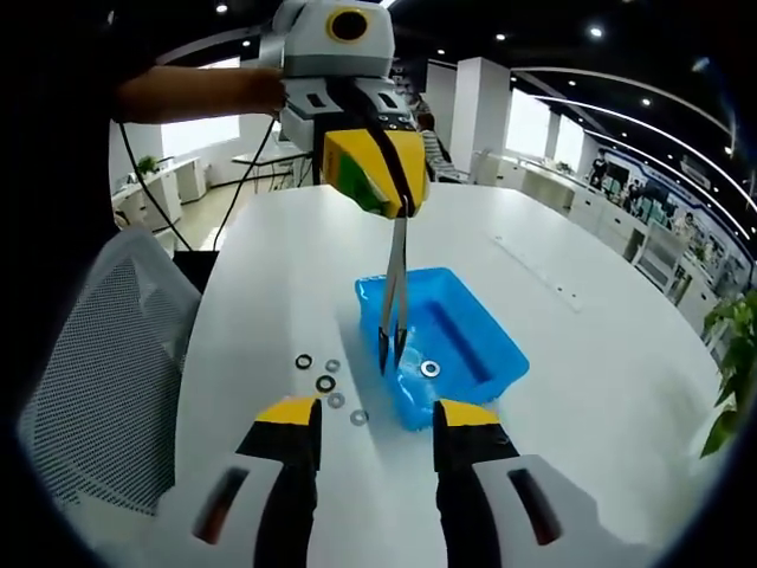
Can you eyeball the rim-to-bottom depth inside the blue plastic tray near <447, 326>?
49 mm.
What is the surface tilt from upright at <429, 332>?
89 degrees.
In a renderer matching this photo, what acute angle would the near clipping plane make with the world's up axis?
36 degrees.
